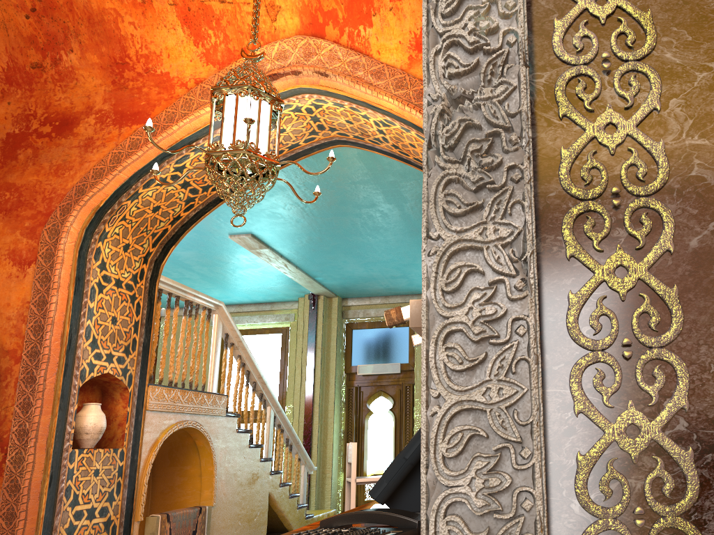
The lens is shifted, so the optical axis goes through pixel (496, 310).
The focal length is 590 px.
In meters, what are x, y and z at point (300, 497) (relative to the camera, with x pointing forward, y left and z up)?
(9.72, 3.21, -3.07)

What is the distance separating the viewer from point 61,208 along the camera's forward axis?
5.02 metres

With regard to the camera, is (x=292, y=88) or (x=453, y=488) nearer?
(x=453, y=488)

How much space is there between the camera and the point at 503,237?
1242 millimetres

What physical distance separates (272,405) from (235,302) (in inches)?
195

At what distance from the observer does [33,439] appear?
453 cm

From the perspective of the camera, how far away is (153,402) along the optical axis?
5.88 metres

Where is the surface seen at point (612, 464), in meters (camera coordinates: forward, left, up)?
(1.21, -0.23, -0.32)

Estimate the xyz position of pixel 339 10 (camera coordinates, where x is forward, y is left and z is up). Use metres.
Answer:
(4.95, 1.38, 2.50)

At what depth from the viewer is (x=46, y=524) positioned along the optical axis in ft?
15.0

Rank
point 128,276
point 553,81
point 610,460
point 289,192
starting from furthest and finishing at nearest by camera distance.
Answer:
point 289,192 → point 128,276 → point 553,81 → point 610,460

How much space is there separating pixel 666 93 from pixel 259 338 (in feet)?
42.3

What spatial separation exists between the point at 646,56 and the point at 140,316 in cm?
583

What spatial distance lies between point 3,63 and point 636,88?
20.5 ft

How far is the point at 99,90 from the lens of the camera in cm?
522

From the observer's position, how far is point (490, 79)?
1.33 m

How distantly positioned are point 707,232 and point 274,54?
4.84 meters

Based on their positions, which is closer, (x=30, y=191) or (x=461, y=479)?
(x=461, y=479)

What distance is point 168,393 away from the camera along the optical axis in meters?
6.14

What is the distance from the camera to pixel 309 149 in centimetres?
615

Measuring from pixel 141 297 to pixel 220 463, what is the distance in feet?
7.83

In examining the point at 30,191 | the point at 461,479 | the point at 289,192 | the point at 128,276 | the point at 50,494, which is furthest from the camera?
the point at 289,192

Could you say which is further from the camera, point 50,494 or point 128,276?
point 128,276
